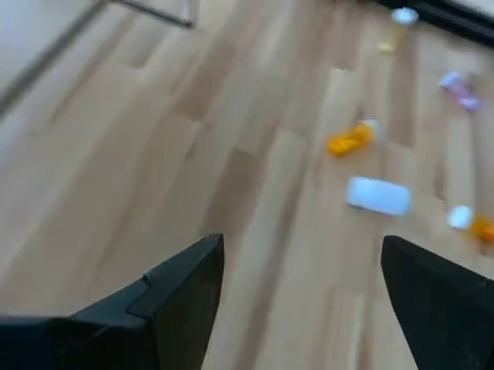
**remaining end effector advance to the white cap at column 460, row 217? Roughly is fine.**
27 centimetres

**Relative to the TCP, is the white cap at column 460, row 217 off to the right? Return a boolean.**
true

